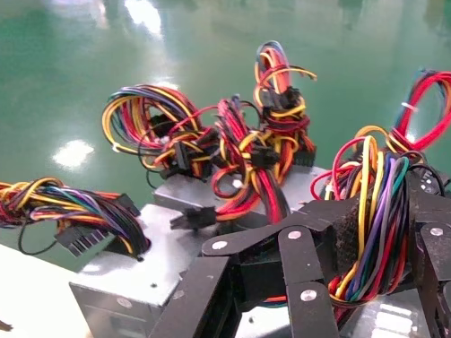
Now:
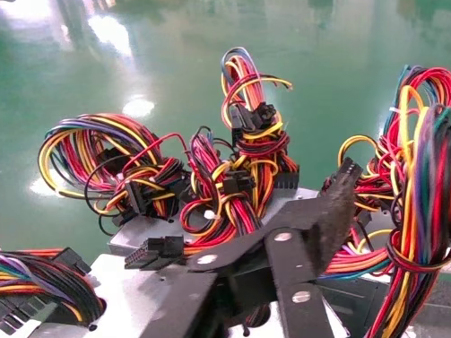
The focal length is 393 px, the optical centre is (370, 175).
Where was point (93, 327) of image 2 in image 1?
[141, 259]
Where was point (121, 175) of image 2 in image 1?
[167, 137]
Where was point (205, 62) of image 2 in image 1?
[233, 50]
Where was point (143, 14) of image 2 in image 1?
[178, 0]
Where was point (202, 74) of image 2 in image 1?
[229, 63]
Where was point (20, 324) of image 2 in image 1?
[84, 249]
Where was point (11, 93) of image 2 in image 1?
[49, 64]
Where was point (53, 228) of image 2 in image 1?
hidden
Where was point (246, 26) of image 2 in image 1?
[276, 20]
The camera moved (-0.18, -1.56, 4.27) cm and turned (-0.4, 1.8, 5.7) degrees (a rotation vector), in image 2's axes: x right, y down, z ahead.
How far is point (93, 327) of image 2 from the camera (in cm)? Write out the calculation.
Match in image 1: (141, 259)
Lens distortion: small
Without the rotation = (141, 259) rotated by (0.4, -1.8, -5.7) degrees = (134, 281)
Shift in y = 281 - 327 = -46 px
Pixels from centre = 281 - 175 = 106 px
Depth = (focal length * move down - pixels from centre * move ahead) / shift = (393 * (-1.56) - 106 * 4.27) / (-46) = (-613.08 - 452.62) / (-46) = -1065.7 / (-46) = 23.2 cm
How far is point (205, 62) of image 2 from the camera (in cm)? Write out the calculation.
Match in image 1: (233, 50)
Lens distortion: small
Without the rotation = (233, 50) rotated by (0.4, -1.8, -5.7) degrees = (207, 61)
Shift in x = 207 - 205 = 2 px, too small to triangulate
Depth by eye: about 257.2 cm
